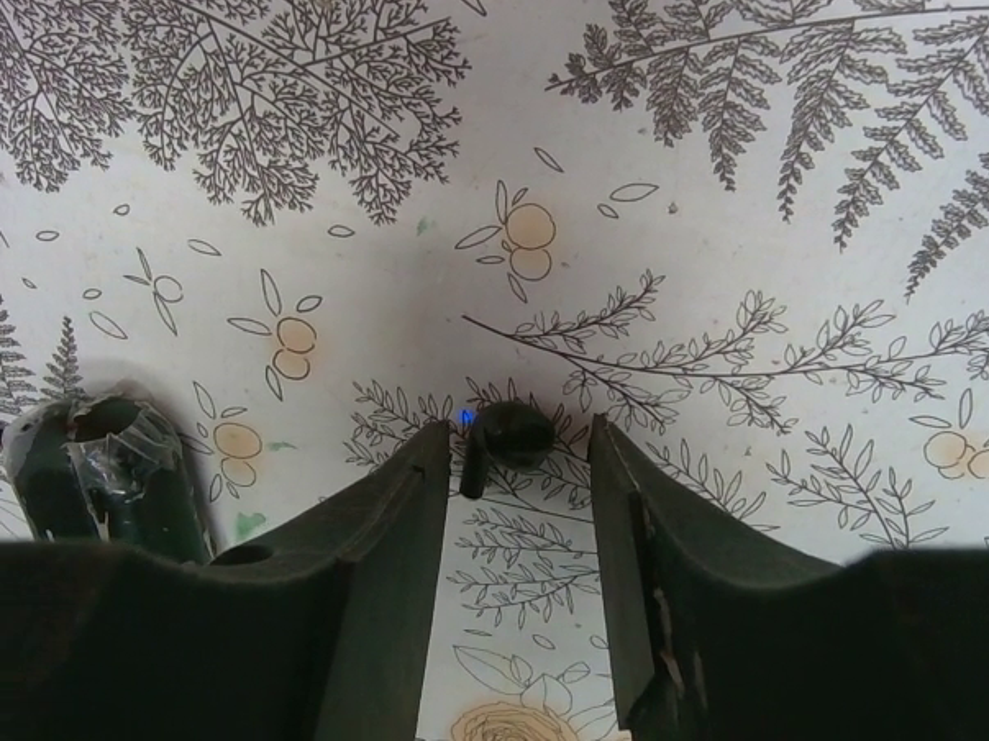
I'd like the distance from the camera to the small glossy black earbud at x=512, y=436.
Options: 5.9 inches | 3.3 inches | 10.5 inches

5.9 inches

